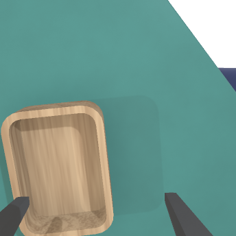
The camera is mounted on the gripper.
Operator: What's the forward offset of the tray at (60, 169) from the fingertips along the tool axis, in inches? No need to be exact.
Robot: 6 inches
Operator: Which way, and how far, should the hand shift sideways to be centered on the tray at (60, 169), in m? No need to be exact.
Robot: left by 0.05 meters
